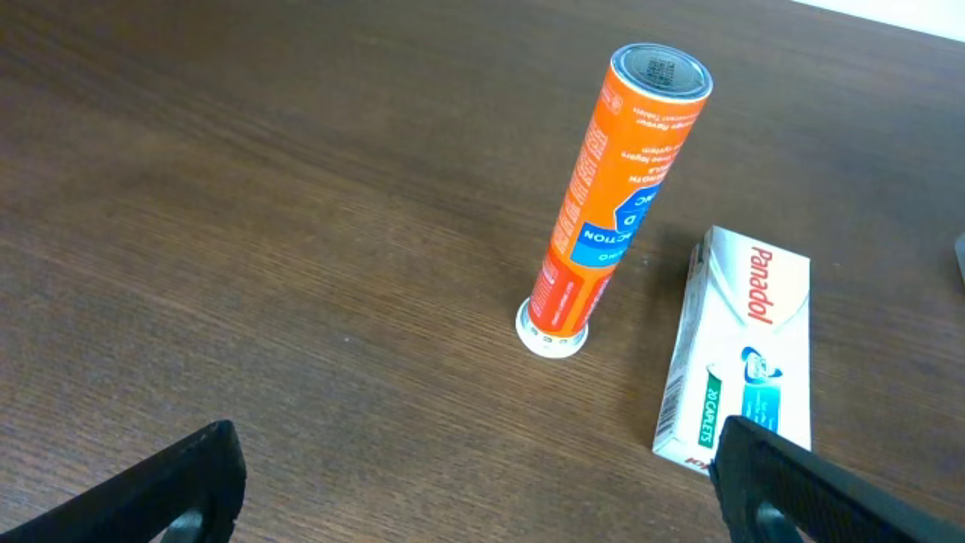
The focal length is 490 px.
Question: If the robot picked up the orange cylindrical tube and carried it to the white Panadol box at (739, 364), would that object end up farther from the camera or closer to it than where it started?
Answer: farther

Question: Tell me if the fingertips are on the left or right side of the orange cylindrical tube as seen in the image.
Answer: left

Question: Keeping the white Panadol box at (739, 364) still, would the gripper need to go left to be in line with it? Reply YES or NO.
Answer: NO

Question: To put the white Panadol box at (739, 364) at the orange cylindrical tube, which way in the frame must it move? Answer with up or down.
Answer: up

